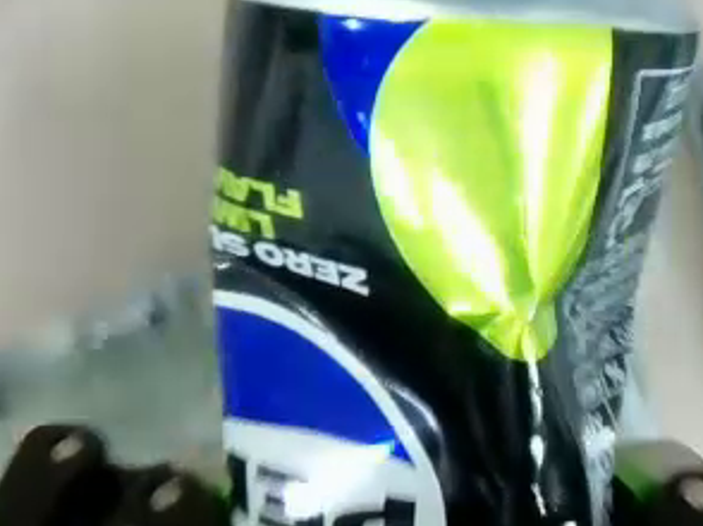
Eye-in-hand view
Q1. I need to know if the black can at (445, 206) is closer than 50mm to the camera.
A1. no

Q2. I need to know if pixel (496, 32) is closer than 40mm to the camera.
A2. no

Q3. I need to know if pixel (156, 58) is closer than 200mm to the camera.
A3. no

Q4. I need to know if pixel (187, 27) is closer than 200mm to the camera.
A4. no

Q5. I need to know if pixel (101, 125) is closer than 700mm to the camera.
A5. yes

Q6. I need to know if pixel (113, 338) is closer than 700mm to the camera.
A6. yes

